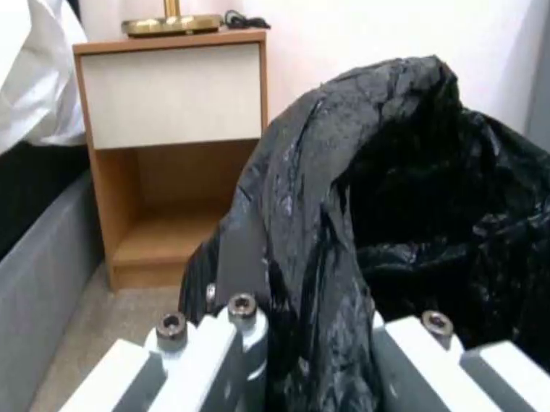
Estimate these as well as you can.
- Between the spot at pixel (x=184, y=165) and the spot at pixel (x=479, y=139), how far is it, in centimetres? Answer in a sentence.
- That's roughly 97.3 cm.
- How far is the spot at pixel (x=494, y=40) from the spot at pixel (x=7, y=403), in centimetres? Answer in a sentence.
- I get 135.6 cm.
- From where this photo was taken, how far away is the spot at pixel (x=7, y=403), in centimetres? Tell me briefly.
- Looks like 51.5 cm.
